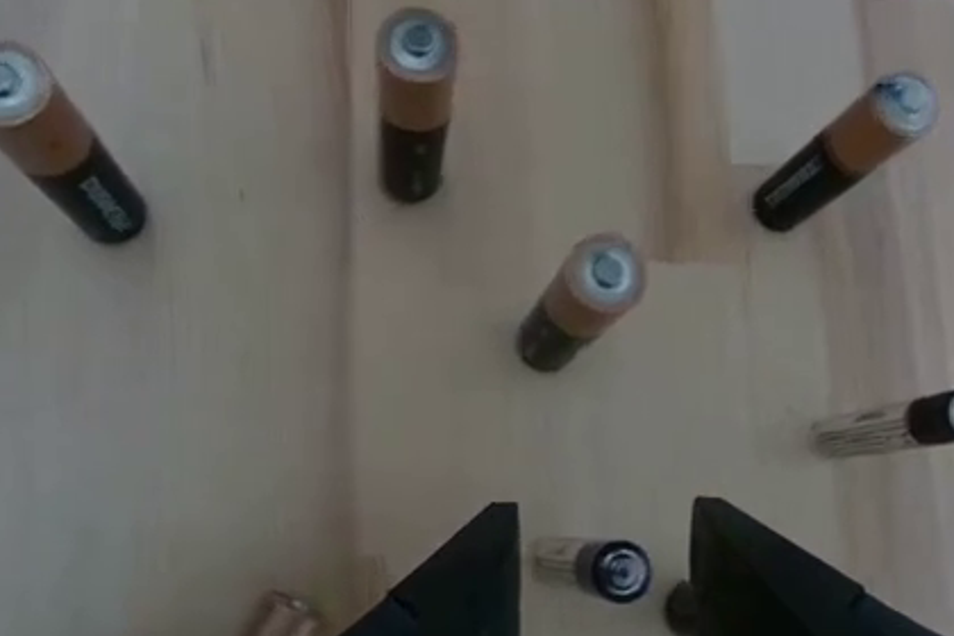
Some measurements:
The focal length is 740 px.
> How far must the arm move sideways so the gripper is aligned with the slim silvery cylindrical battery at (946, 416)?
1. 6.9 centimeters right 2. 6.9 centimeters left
1.
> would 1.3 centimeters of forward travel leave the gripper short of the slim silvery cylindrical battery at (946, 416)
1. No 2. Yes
2.
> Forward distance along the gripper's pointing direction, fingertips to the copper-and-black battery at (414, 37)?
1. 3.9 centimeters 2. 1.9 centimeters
1.
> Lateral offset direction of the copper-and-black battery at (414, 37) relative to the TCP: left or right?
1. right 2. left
2.
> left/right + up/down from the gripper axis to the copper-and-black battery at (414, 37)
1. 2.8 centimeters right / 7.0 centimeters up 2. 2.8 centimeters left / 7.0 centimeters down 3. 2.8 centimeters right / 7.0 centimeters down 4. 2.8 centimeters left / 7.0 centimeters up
4.
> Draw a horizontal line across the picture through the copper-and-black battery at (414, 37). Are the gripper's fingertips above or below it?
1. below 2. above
1.
